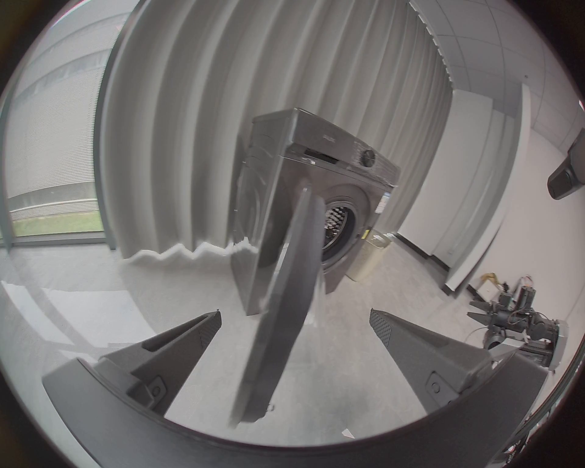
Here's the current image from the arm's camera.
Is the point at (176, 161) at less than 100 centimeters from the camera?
Yep.
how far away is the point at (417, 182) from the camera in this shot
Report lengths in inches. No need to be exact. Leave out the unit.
75
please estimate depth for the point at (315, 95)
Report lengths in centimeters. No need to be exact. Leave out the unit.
71
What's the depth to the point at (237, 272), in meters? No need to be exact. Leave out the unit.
0.76
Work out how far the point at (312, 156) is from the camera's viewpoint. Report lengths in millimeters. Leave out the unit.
385
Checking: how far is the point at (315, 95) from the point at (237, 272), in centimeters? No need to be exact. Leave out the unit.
106
